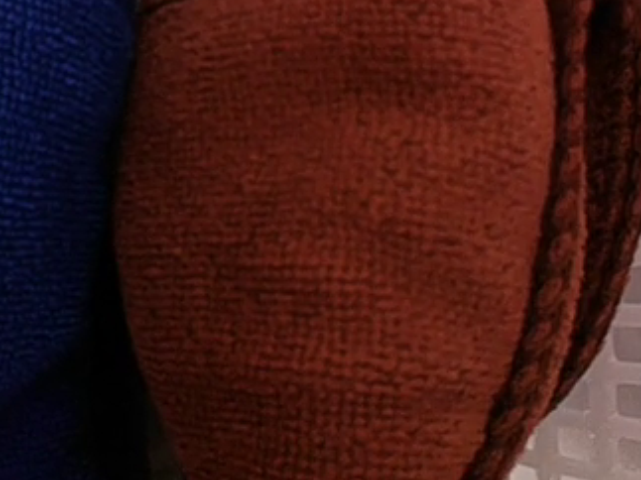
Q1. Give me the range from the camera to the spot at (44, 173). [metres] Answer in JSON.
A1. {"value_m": 0.065}

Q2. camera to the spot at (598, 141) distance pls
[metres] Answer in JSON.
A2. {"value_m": 0.077}

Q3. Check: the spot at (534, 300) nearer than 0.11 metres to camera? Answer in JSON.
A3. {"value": true}

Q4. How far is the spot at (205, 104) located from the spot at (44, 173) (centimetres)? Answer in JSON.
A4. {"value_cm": 1.9}

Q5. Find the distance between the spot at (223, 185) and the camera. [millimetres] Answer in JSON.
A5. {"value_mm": 60}

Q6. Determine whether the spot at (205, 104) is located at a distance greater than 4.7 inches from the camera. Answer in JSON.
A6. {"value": false}

